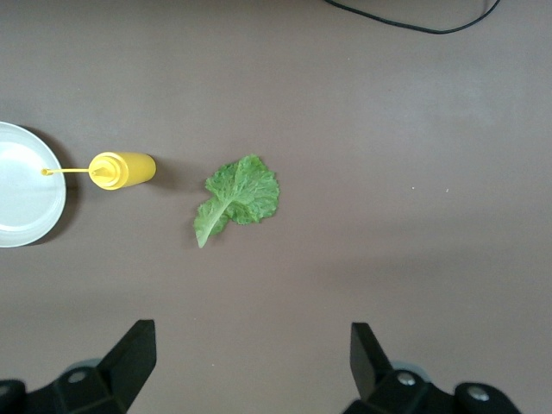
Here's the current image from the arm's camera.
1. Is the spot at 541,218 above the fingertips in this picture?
yep
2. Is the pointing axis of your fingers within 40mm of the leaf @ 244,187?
nope
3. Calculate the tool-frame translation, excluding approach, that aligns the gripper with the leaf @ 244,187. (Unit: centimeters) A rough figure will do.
left 4cm / up 5cm
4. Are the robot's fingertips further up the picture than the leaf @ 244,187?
nope
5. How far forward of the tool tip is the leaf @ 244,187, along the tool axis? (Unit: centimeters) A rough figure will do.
about 40cm
